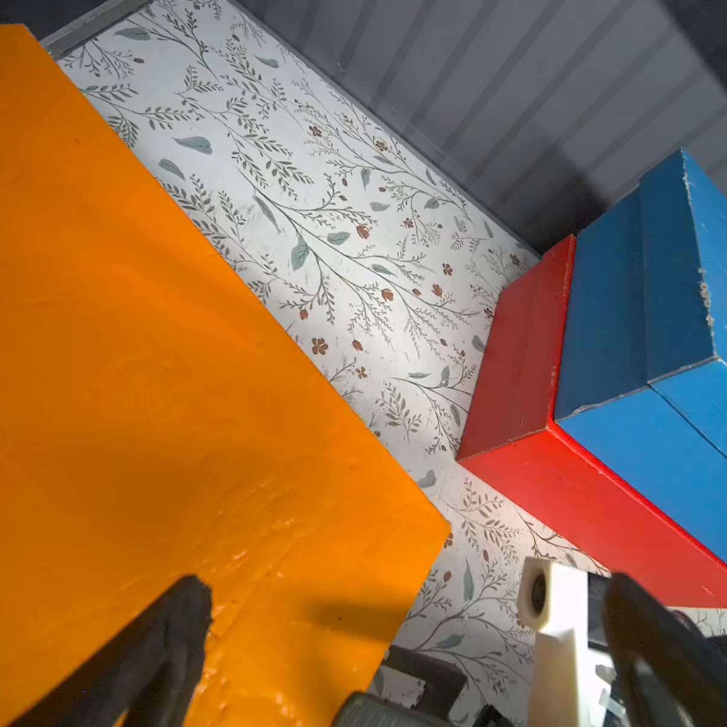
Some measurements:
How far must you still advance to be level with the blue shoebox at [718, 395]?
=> 14.7 centimeters.
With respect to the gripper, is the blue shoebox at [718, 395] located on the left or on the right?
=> Right.
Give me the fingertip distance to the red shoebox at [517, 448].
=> 27.2 centimeters.
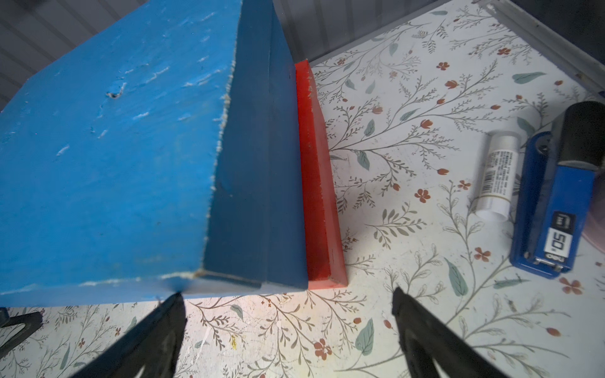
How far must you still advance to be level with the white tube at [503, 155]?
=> 16.1 centimeters.
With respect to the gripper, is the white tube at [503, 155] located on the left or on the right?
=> Right.
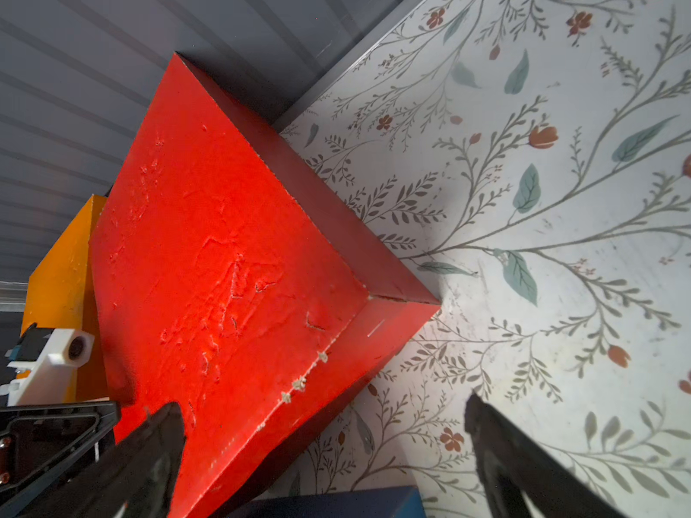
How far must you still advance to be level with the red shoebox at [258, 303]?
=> 7.1 centimeters.
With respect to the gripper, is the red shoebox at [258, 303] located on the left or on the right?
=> Left.
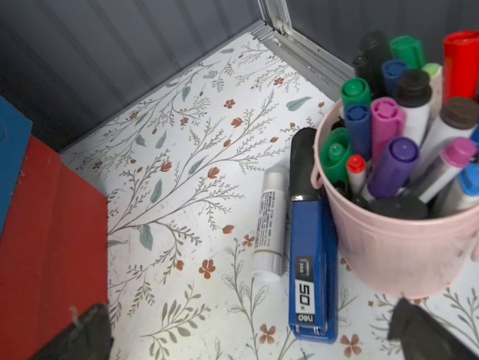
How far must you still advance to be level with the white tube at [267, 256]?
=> 11.9 centimeters.
